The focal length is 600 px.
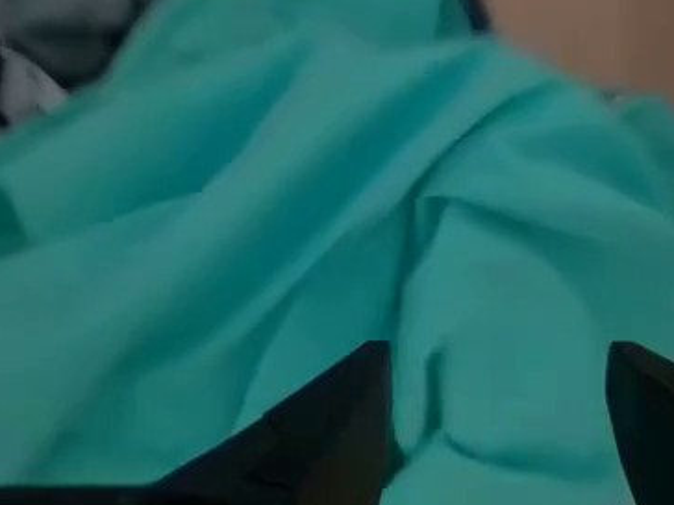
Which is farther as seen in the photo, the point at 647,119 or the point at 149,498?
the point at 647,119

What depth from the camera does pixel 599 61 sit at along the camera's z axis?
316 millimetres

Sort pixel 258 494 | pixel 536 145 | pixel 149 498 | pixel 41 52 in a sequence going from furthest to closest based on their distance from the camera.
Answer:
1. pixel 41 52
2. pixel 536 145
3. pixel 258 494
4. pixel 149 498

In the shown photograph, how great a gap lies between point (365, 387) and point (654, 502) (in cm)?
4.5

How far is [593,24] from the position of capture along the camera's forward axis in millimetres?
316

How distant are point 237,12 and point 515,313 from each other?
16.8 centimetres

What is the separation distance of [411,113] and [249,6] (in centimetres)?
10.1

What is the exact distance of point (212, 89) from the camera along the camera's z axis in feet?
0.727

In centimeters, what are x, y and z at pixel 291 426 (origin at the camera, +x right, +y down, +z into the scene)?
(-0.5, 2.0, 7.2)

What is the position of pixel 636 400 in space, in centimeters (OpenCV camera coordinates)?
(4.5, 2.3, 8.5)

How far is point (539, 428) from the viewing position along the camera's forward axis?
22.4 centimetres

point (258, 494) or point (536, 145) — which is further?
point (536, 145)

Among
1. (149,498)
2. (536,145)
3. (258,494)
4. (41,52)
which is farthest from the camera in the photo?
(41,52)

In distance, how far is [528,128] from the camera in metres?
0.203

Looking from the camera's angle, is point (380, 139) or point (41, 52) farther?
point (41, 52)

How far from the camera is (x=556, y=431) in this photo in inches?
8.87

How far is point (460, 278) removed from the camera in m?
0.213

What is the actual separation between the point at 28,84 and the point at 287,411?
0.239m

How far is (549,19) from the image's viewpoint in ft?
1.042

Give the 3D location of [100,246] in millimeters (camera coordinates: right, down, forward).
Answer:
(-75, -2, 211)

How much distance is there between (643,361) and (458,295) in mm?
127

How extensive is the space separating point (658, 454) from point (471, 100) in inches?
5.77

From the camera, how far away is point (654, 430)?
0.258ft
